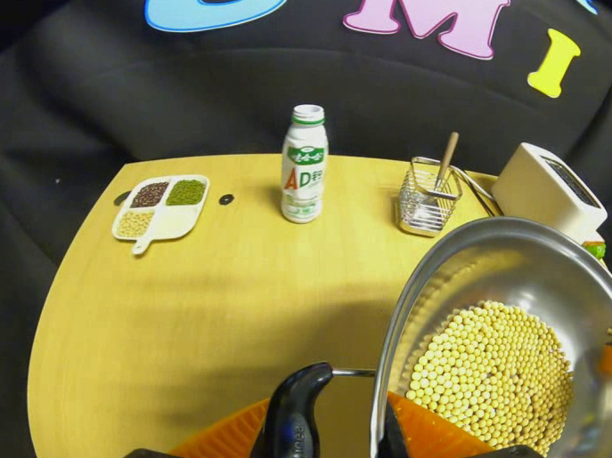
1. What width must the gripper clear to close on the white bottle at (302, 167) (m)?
0.058
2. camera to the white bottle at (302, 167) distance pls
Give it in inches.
13.6
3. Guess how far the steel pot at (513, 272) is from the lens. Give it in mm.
200
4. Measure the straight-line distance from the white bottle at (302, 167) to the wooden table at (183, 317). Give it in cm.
26.5
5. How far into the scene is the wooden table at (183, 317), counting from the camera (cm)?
32.3
